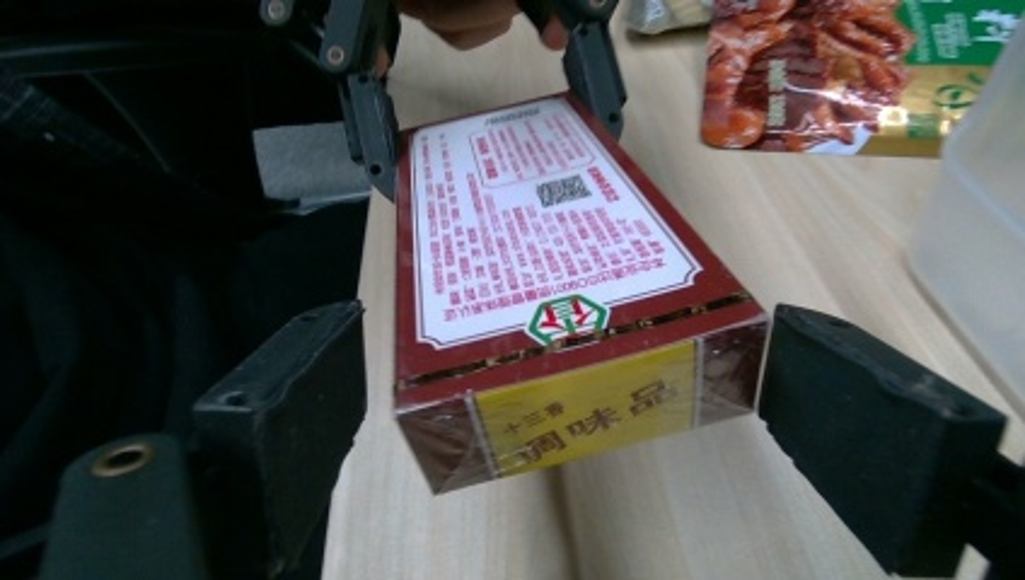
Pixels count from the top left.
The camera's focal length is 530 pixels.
* **grip width for the box at (581, 322):** 0.060 m
* **lens-to-box at (581, 322) distance:** 0.094 m
